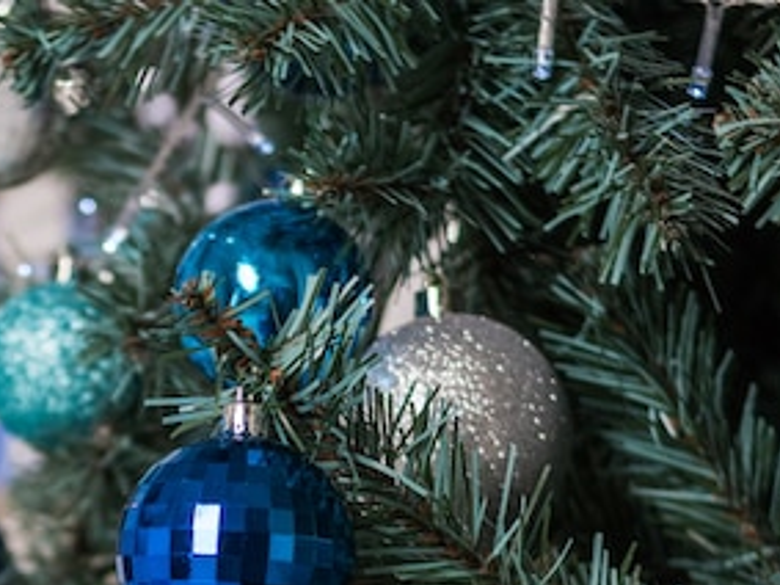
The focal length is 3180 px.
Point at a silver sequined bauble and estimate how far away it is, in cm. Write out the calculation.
Position in the image: (483, 393)
Opposite edges: (395, 329), (566, 462)
Size in the image = √((566 - 395)² + (462 - 329)²) = 217 px
Real size ≈ 6.3 cm
Distance from the camera = focal length · real size / size in the image = 3180 · 6.3 / 217 = 92.3 cm
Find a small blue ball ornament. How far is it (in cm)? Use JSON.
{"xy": [235, 550], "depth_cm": 86.2}
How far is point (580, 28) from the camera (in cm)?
94.7
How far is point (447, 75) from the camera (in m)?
0.974
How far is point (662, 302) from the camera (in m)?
0.988
